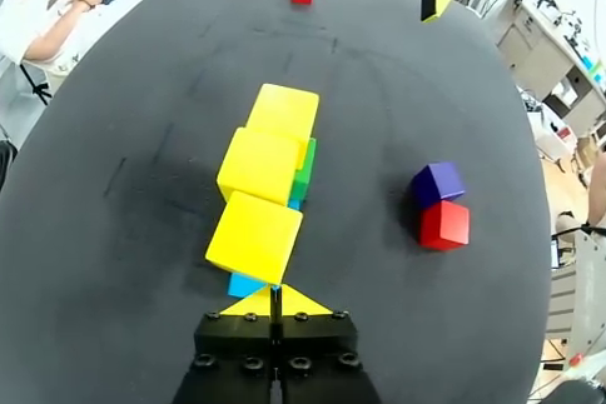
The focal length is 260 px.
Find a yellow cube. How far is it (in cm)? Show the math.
Location: (253, 242)
Edge pixels: (218, 226), (290, 250)
Size in pixels = √((290 - 218)² + (250 - 226)²) = 76 px
True size ≈ 3.0 cm
Depth = focal length × true size / size in pixels = 260 × 3.0 / 76 = 10.3 cm
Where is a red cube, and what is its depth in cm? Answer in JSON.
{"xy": [445, 220], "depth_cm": 16.7}
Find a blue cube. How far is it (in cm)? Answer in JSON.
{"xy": [244, 285], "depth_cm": 14.7}
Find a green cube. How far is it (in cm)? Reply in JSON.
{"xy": [303, 175], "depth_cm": 14.5}
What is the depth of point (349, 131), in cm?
23.0
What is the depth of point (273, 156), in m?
0.115
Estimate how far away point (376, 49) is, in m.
0.285
